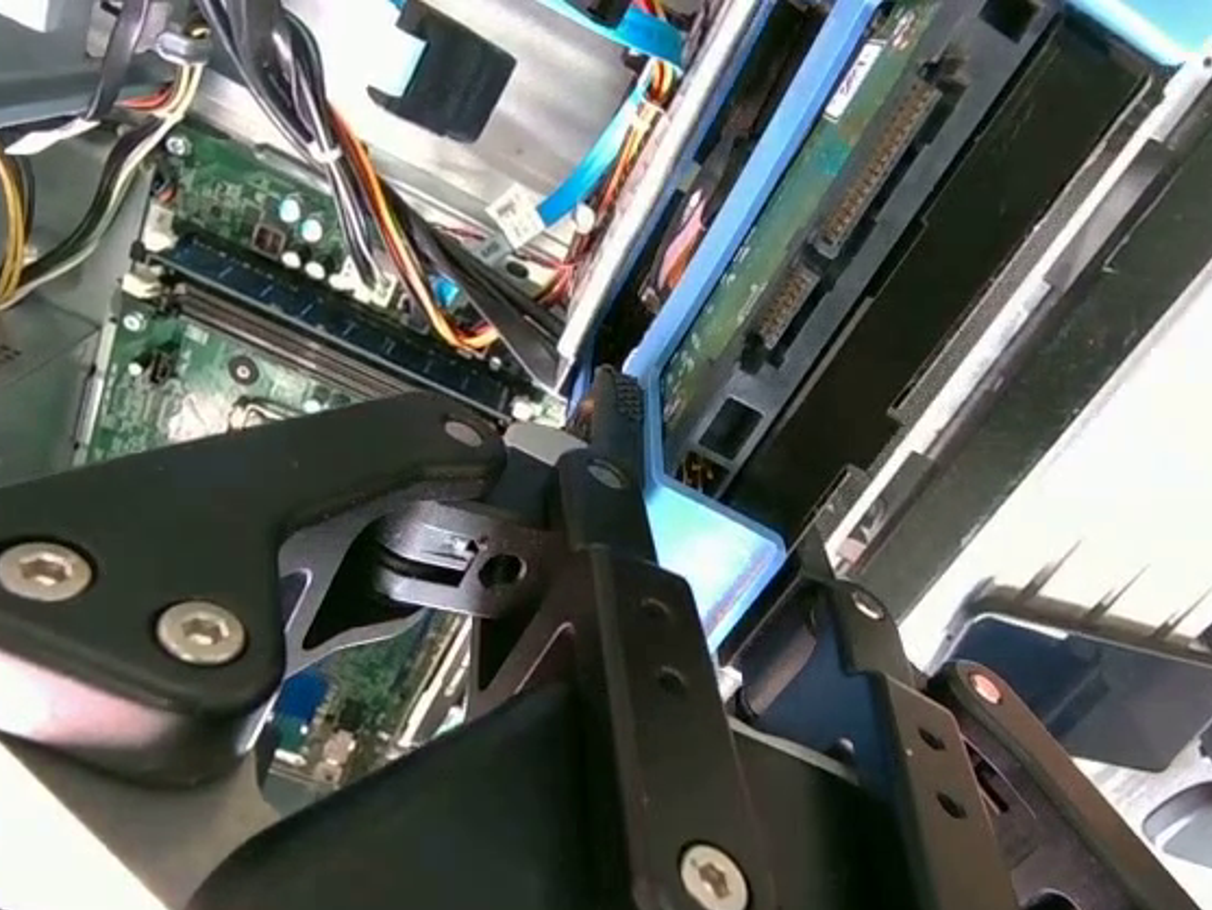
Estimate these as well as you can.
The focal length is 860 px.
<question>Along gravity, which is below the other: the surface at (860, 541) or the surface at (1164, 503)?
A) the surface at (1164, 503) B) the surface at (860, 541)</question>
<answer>A</answer>
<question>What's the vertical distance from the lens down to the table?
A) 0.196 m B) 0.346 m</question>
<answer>B</answer>
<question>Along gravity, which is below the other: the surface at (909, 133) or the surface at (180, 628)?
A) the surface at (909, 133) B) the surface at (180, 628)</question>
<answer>A</answer>
